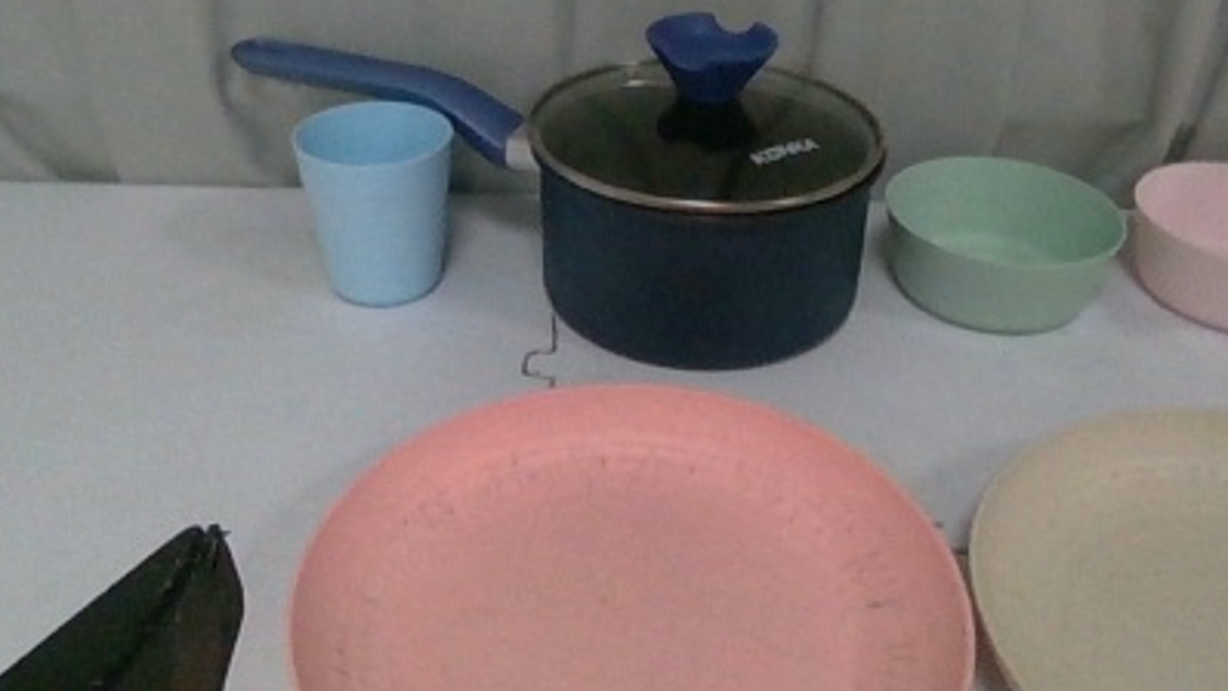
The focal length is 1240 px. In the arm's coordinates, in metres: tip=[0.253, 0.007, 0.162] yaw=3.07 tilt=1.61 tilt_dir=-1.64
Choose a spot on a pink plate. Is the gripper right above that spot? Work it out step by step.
Pink plate: pixel (630, 637)
Spot straight below the gripper: below the image
Offset right in the image ≈ 0.009 m
Offset up in the image ≈ 0.246 m
Image right, in the arm's axes = (cos(yaw), sin(yaw)) = (cos(3.07), sin(3.07)) = (-0.997, 0.072)
Image up, in the arm's axes = (-sin(yaw), cos(yaw)) = (-0.072, -0.997)
Move = offset right × image right + offset up × image up = 0.009 × (-0.997, 0.072) + 0.246 × (-0.072, -0.997) = (-0.027, -0.245) m
New position = tip + move = (0.253, 0.007) + (-0.027, -0.245) = (0.226, -0.238) m
Distance to move = √((-0.027)² + (-0.245)²) = 0.246 m
Lined up (within 0.02 m)? 0.246 ≥ 0.02, so no
